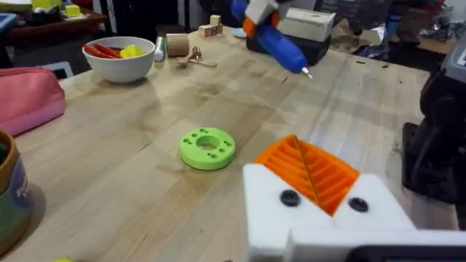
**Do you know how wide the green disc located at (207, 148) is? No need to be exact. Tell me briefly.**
It measures about 0.09 m.

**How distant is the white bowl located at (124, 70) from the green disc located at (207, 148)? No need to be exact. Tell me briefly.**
That's roughly 0.27 m.

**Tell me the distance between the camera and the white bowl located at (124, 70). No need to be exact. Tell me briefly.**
Looks like 0.56 m.

